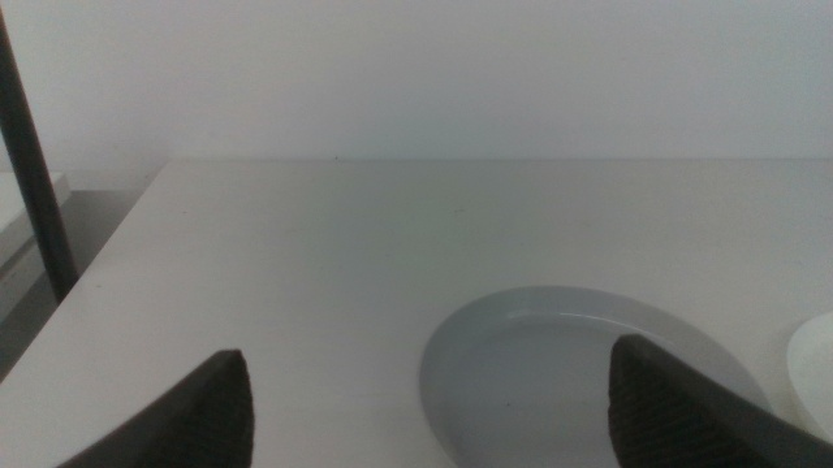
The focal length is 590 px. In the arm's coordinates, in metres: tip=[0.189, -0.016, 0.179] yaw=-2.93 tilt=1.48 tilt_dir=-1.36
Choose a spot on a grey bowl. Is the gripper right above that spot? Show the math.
Grey bowl: pixel (572, 371)
Going straight down, the gripper lands: below the image
Gap right in the image ≈ 0.096 m
Gap up in the image ≈ 0.182 m
Image right, in the arm's axes = (cos(yaw), sin(yaw)) = (cos(-2.93), sin(-2.93)) = (-0.978, -0.210)
Image up, in the arm's axes = (-sin(yaw), cos(yaw)) = (0.210, -0.978)
Move = gap right * image right + gap up * image up = 0.096 * (-0.978, -0.210) + 0.182 * (0.210, -0.978) = (-0.056, -0.198) m
Target = tip + move = (0.189, -0.016) + (-0.056, -0.198) = (0.133, -0.214) m
Distance to move = sqrt((-0.056)^2 + (-0.198)^2) = 0.206 m
Lined up (within 0.02 m)? 0.206 >= 0.02, so no
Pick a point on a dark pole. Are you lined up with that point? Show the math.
Dark pole: pixel (31, 155)
Going straight down, the gripper lands: below the image
Gap right in the image ≈ -0.242 m
Gap up in the image ≈ 0.265 m
Image right, in the arm's axes = (cos(yaw), sin(yaw)) = (cos(-2.93), sin(-2.93)) = (-0.978, -0.210)
Image up, in the arm's axes = (-sin(yaw), cos(yaw)) = (0.210, -0.978)
Move = gap right * image right + gap up * image up = -0.242 * (-0.978, -0.210) + 0.265 * (0.210, -0.978) = (0.292, -0.208) m
Target = tip + move = (0.189, -0.016) + (0.292, -0.208) = (0.481, -0.224) m
Distance to move = sqrt(0.292^2 + (-0.208)^2) = 0.359 m
Lined up (within 0.02 m)? 0.359 >= 0.02, so no
